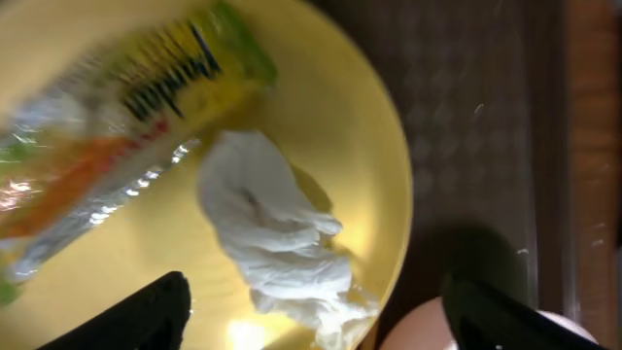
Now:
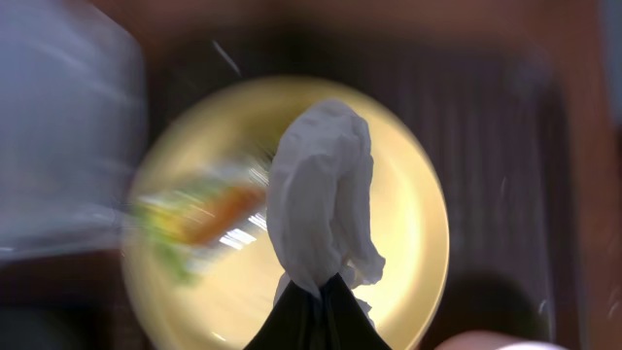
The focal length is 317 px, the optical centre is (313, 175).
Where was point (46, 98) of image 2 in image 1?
out of view
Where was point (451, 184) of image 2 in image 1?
[414, 111]
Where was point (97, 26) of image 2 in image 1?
out of view
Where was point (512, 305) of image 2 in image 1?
[489, 253]
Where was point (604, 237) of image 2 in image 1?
[588, 165]
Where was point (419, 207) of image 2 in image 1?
[372, 143]
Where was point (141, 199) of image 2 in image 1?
out of view
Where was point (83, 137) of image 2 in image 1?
out of view
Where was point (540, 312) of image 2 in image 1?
[520, 257]
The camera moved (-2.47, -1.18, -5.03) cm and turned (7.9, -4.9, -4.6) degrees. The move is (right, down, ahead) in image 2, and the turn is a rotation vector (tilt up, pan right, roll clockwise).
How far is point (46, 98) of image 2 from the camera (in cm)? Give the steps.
Same point in image 1: out of view, so can't triangulate
Estimated depth ≈ 17.0 cm
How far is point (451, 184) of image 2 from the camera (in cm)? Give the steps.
Same point in image 1: (414, 111)
Lens distortion: small
Without the rotation = (414, 111) rotated by (-7.9, 4.9, 4.6) degrees = (446, 164)
Disparity in y = 164 - 184 = -20 px
Pixels from centre = 164 - 175 = -11 px
Depth = (focal length * move down - pixels from centre * move ahead) / disparity = (317 * (-1.18) - (-11) * (-5.03)) / (-20) = (-374.06 - 55.33) / (-20) = -429.39 / (-20) = 21.5 cm
